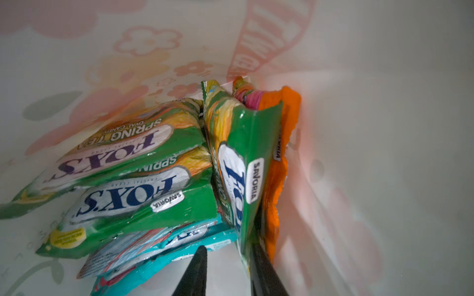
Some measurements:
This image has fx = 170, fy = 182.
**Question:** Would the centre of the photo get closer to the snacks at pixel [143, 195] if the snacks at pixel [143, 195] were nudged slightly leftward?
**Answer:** no

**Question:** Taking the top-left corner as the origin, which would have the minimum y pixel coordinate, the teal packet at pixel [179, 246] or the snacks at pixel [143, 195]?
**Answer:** the snacks

